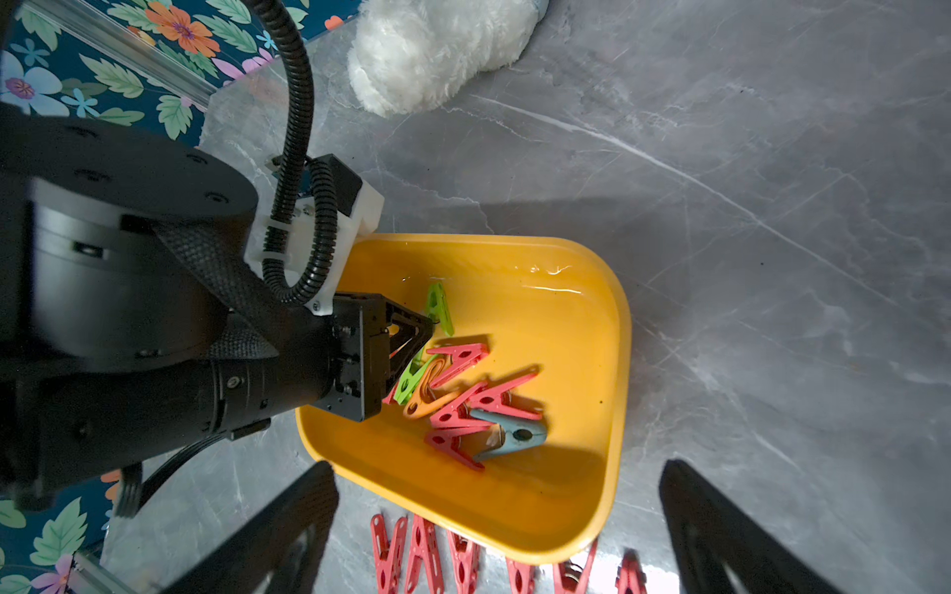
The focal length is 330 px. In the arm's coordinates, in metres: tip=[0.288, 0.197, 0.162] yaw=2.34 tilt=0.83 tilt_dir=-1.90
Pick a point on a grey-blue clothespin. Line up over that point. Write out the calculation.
Grey-blue clothespin: pixel (523, 434)
Where the gripper would land: (588, 426)
Gap right in the picture ≈ -0.044 m
Gap up in the picture ≈ -0.006 m
Picture right, in the arm's axes = (cos(yaw), sin(yaw)) = (cos(2.34), sin(2.34)) = (-0.696, 0.718)
Picture up, in the arm's axes = (-sin(yaw), cos(yaw)) = (-0.718, -0.696)
Move = gap right × picture right + gap up × picture up = -0.044 × (-0.696, 0.718) + (-0.006) × (-0.718, -0.696) = (0.035, -0.027) m
Target = tip + move = (0.288, 0.197) + (0.035, -0.027) = (0.323, 0.170) m
Distance to move = √(0.035² + (-0.027)²) = 0.044 m
Lined up already (within 0.02 m)? 0.044 ≥ 0.02, so no
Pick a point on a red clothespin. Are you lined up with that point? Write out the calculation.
Red clothespin: pixel (388, 555)
Where the gripper would land: (588, 426)
Gap right in the picture ≈ -0.160 m
Gap up in the picture ≈ -0.099 m
Picture right, in the arm's axes = (cos(yaw), sin(yaw)) = (cos(2.34), sin(2.34)) = (-0.696, 0.718)
Picture up, in the arm's axes = (-sin(yaw), cos(yaw)) = (-0.718, -0.696)
Move = gap right × picture right + gap up × picture up = -0.160 × (-0.696, 0.718) + (-0.099) × (-0.718, -0.696) = (0.182, -0.046) m
Target = tip + move = (0.288, 0.197) + (0.182, -0.046) = (0.470, 0.151) m
Distance to move = √(0.182² + (-0.046)²) = 0.188 m
Lined up (within 0.02 m)? 0.188 ≥ 0.02, so no
